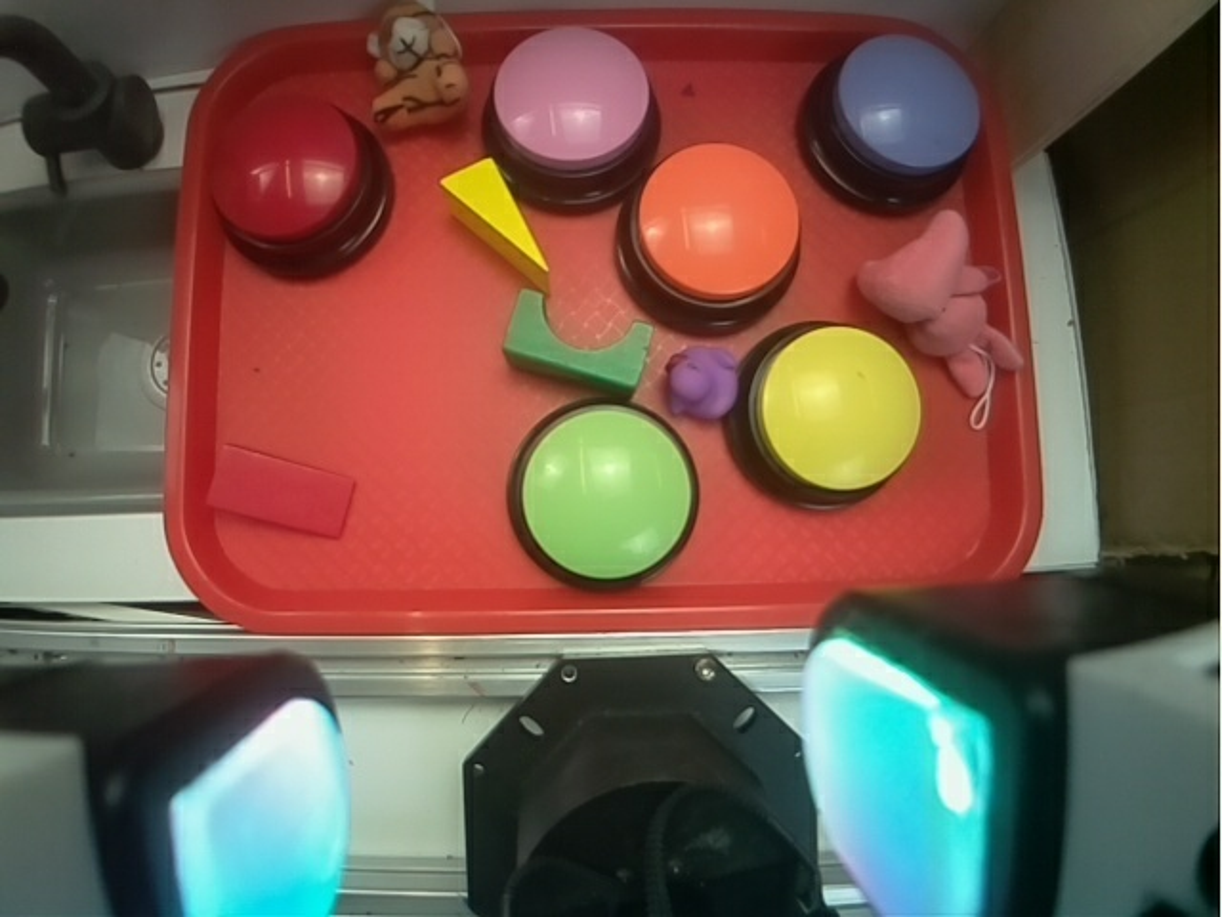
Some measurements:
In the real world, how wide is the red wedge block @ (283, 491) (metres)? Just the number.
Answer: 0.031
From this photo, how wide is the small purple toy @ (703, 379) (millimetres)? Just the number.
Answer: 31
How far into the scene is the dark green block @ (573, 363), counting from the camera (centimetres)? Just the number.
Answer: 26.7
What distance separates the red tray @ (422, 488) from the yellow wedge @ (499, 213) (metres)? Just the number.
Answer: 0.128
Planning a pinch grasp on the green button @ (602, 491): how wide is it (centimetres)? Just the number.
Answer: 8.0
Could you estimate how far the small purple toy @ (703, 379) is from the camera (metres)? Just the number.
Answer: 0.270
